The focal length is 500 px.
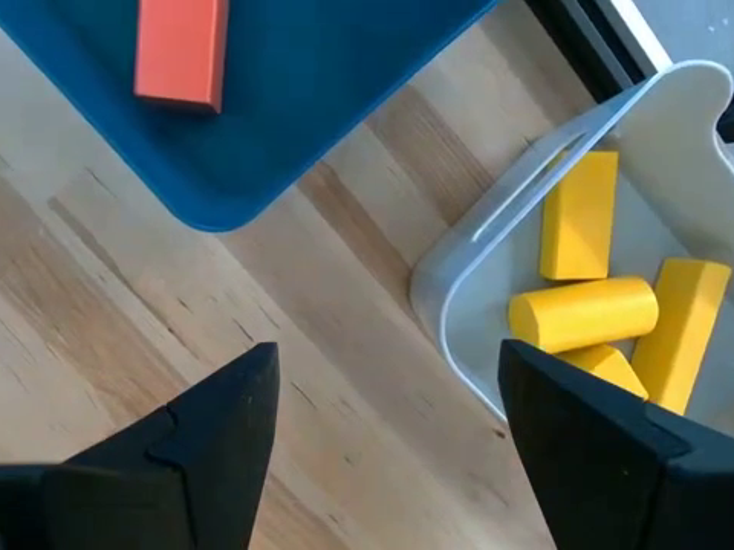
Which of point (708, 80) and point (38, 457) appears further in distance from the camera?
point (38, 457)

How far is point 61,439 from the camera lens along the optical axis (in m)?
0.229

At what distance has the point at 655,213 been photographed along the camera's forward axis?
262mm

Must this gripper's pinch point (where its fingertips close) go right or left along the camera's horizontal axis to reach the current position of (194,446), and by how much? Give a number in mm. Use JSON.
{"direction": "left", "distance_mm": 28}

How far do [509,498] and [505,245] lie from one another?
141 mm

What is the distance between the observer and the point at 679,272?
252mm

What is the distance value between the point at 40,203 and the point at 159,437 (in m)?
0.201

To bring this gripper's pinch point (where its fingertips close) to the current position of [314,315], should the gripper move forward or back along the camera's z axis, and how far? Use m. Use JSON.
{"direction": "forward", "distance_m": 0.136}

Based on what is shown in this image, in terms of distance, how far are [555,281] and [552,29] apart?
0.409 ft

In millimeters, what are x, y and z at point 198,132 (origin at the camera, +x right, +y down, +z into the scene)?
(-78, -65, 224)

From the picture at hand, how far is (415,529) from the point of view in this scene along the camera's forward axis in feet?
0.877

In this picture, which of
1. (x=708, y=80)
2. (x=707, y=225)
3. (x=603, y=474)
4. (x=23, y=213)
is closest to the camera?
(x=603, y=474)

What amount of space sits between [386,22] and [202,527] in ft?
0.744

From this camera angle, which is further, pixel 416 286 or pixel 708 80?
pixel 416 286

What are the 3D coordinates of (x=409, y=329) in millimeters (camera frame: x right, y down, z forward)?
(21, 28, 255)

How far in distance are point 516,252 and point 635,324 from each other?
0.211 ft

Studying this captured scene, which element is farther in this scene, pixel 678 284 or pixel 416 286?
pixel 678 284

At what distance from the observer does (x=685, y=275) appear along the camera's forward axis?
0.811 ft

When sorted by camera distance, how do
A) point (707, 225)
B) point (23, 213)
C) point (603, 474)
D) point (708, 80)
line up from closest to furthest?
point (603, 474) → point (708, 80) → point (23, 213) → point (707, 225)

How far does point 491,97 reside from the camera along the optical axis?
245mm

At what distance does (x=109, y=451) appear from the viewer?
6.0 cm

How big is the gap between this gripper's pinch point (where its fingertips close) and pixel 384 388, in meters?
0.152

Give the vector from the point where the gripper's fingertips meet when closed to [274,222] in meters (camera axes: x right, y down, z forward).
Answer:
(-0.051, -0.044, 0.127)

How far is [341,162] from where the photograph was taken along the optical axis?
0.785 feet

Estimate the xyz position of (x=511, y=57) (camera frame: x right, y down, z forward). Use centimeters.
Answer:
(7.0, -10.7, 24.4)

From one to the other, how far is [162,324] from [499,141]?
0.187 m

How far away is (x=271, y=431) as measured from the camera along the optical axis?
0.097m
